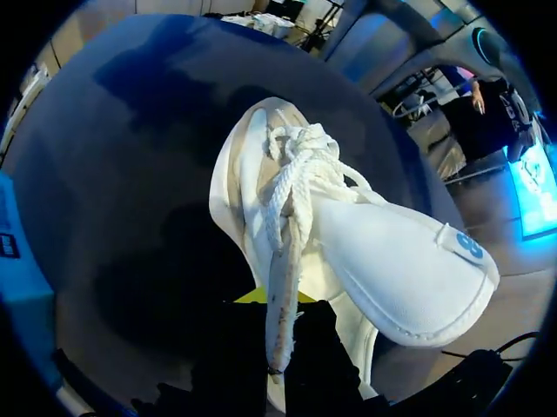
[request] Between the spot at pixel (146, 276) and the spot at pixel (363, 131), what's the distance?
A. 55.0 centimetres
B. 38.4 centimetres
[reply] B. 38.4 centimetres
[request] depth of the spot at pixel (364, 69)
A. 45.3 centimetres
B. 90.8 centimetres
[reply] A. 45.3 centimetres
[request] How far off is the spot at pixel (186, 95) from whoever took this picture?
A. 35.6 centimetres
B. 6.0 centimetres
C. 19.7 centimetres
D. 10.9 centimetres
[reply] C. 19.7 centimetres
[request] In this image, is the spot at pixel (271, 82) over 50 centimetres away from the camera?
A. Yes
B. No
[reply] B. No
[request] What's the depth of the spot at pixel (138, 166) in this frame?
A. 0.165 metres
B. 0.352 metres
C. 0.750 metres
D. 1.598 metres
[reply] A. 0.165 metres
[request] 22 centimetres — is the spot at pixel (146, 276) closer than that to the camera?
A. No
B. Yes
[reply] B. Yes
